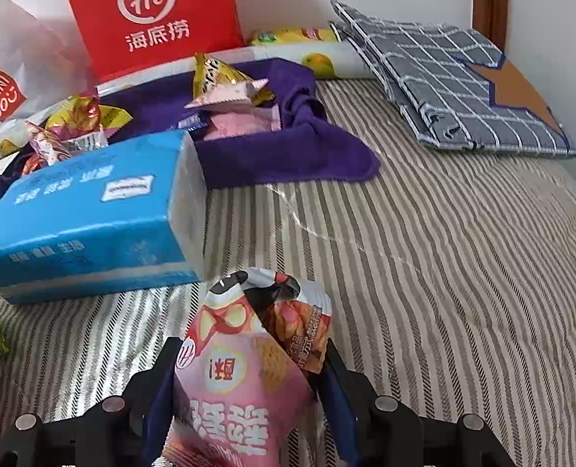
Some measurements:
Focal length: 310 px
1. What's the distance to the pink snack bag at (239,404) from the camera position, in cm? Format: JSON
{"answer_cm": 7}
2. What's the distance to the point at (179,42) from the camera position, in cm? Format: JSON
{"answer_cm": 36}
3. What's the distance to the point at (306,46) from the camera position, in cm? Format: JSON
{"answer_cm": 35}
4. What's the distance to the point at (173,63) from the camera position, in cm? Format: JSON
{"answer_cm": 34}
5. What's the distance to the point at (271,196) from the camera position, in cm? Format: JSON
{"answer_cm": 21}
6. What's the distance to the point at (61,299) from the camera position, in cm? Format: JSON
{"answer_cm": 16}
